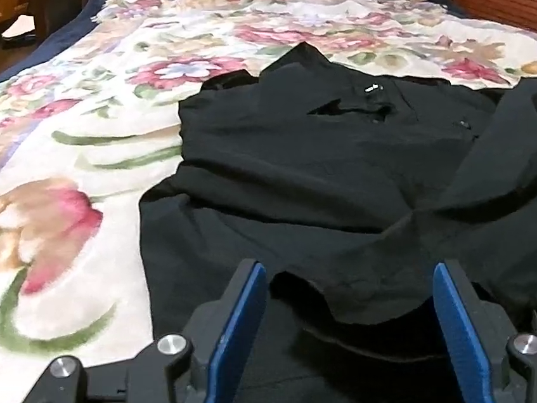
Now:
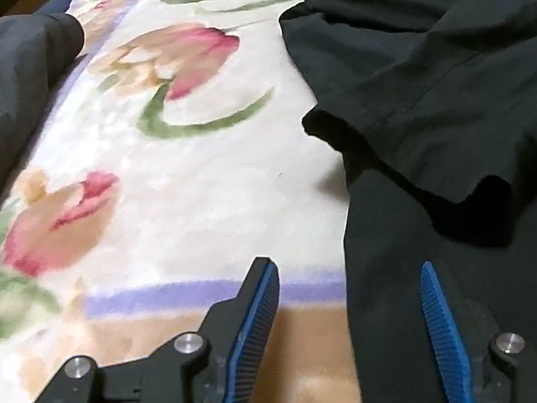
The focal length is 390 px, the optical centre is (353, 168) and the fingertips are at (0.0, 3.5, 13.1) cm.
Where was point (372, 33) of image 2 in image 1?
[238, 228]
